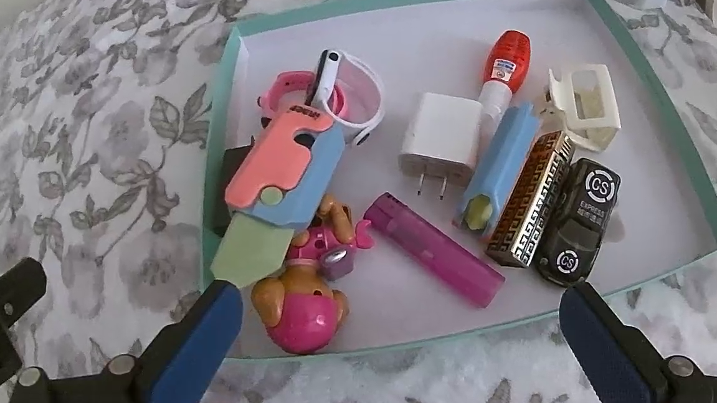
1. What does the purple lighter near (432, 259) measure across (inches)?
0.8
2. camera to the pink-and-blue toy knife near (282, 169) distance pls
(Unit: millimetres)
176
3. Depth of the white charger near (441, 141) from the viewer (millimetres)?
201
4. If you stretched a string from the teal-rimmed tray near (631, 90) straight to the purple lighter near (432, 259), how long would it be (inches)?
7.7
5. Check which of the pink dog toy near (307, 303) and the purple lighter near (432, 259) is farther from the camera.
purple lighter
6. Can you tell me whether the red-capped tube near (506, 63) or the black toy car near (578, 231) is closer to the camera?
black toy car
